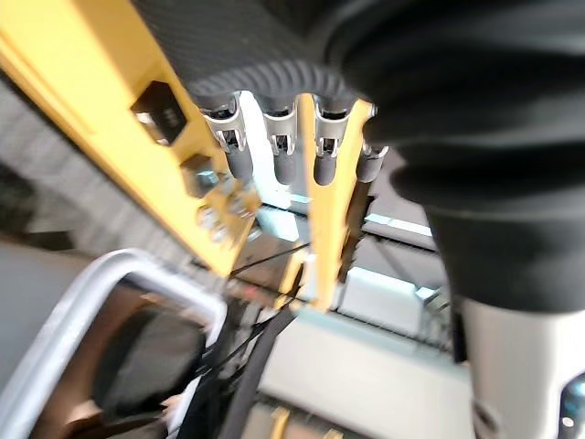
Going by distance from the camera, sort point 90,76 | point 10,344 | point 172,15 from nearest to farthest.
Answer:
point 172,15 < point 10,344 < point 90,76

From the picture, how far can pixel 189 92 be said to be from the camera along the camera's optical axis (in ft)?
0.30

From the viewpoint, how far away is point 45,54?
1.343ft

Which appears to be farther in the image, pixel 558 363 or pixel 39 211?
pixel 39 211

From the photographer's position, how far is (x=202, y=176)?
2.614 feet

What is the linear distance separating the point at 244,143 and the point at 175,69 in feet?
0.19

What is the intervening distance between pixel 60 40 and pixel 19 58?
0.07m

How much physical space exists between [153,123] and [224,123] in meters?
0.58

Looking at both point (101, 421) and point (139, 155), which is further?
point (139, 155)

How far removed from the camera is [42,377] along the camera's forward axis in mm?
258

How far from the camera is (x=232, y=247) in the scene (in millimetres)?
1211

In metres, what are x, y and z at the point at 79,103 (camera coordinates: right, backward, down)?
(-0.390, -0.479, -0.216)

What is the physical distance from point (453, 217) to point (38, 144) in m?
0.86

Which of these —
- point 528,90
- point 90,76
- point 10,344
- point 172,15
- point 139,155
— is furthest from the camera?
point 139,155

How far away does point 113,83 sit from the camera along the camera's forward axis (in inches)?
20.70

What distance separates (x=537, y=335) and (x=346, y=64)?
0.211 ft

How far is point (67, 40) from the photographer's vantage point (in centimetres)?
43.1

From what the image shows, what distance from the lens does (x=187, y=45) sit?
0.07 m

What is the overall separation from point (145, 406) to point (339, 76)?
48.5 centimetres

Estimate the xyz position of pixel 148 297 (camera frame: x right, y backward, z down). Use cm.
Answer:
(-20.4, -36.4, 9.2)

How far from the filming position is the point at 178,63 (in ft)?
0.25

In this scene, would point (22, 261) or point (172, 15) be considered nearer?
point (172, 15)

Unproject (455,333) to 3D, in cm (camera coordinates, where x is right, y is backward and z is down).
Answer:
(3.5, -6.3, 2.4)
